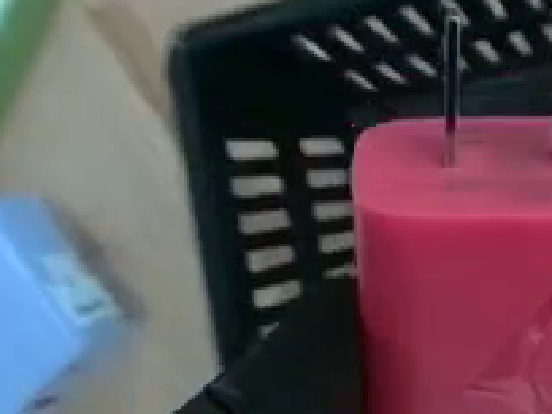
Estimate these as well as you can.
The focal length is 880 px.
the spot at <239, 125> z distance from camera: 16.4 cm
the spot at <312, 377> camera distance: 7.9 cm
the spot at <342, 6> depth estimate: 14.5 cm
